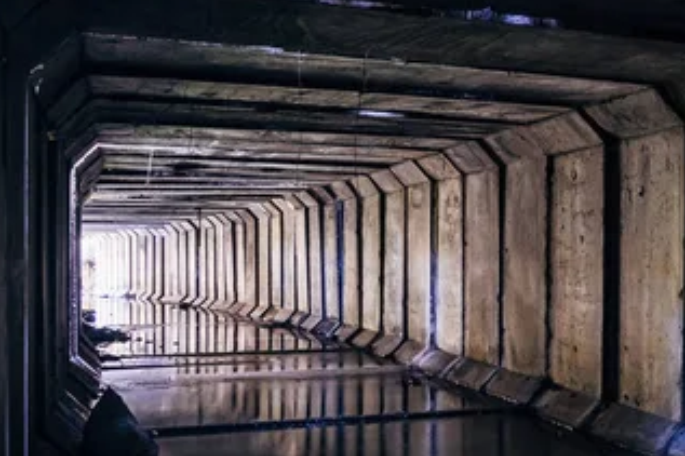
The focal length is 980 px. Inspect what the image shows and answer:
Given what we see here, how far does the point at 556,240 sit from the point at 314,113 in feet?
9.87

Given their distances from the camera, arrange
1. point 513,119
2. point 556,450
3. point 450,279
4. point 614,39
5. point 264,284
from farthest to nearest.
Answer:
point 264,284 > point 450,279 > point 513,119 > point 556,450 > point 614,39

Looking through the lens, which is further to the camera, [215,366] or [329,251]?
[329,251]

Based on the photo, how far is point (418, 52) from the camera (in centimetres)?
739

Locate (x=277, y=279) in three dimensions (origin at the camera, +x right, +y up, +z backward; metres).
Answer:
(-1.59, -1.30, -24.62)

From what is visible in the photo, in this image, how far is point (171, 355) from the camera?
16989 millimetres

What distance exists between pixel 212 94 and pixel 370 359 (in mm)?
7678

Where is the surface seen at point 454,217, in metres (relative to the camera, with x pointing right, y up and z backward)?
(1.61, 0.16, -13.95)

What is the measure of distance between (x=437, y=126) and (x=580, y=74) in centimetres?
358

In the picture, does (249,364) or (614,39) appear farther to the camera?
(249,364)

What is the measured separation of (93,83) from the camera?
9.30 meters

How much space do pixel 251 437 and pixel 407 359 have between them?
247 inches

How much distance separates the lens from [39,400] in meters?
7.89

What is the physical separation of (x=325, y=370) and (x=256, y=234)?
1217 cm

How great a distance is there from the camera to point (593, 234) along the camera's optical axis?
32.5 feet

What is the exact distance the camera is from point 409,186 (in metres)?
15.8

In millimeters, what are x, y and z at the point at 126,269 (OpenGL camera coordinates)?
(-9537, -1885, -44895)

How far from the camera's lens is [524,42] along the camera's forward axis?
6928mm

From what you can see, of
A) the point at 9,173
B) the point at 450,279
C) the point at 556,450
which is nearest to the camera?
the point at 9,173

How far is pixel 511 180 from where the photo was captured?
1214 centimetres

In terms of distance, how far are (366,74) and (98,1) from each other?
291cm

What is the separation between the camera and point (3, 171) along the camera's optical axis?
4901mm

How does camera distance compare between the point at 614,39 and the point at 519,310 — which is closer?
the point at 614,39
